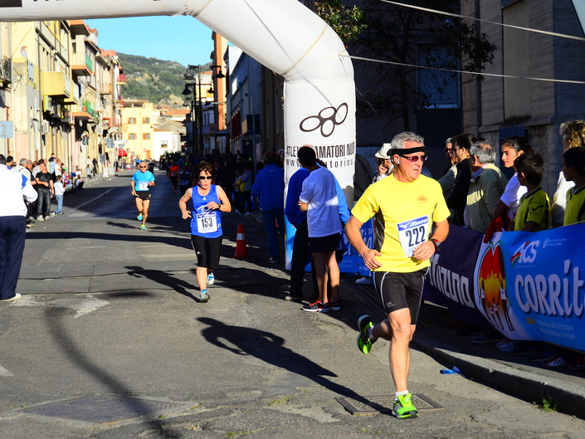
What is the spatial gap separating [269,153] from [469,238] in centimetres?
697

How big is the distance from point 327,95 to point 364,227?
2179 millimetres

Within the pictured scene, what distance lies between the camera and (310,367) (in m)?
6.64

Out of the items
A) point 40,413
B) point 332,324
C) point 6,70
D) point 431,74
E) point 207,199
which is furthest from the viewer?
point 6,70

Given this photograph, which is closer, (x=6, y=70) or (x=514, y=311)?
(x=514, y=311)

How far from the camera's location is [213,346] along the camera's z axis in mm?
7465

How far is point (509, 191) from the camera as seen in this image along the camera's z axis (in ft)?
23.6

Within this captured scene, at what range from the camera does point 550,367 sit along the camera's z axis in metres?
5.92

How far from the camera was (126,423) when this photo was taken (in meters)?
5.04

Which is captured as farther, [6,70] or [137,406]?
[6,70]

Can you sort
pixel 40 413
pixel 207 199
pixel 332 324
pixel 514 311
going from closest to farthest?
1. pixel 40 413
2. pixel 514 311
3. pixel 332 324
4. pixel 207 199

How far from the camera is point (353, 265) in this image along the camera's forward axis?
1104 cm

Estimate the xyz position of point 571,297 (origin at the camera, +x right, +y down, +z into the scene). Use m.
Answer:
(1.98, 0.55, 5.57)

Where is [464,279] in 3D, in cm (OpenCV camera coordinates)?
(161, 56, 737)

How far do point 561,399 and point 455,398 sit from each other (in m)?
0.74

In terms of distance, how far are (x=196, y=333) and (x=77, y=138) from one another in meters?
66.8

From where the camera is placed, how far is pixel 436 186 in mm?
5469

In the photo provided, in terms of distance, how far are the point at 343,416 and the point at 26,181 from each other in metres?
8.27

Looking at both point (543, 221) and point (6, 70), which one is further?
point (6, 70)

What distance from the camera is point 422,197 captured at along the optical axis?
5375mm

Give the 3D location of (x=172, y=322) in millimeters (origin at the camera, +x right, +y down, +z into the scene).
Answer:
(-1317, 1126, 8602)

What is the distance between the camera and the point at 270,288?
10703mm

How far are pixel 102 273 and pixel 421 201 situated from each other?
7.84m
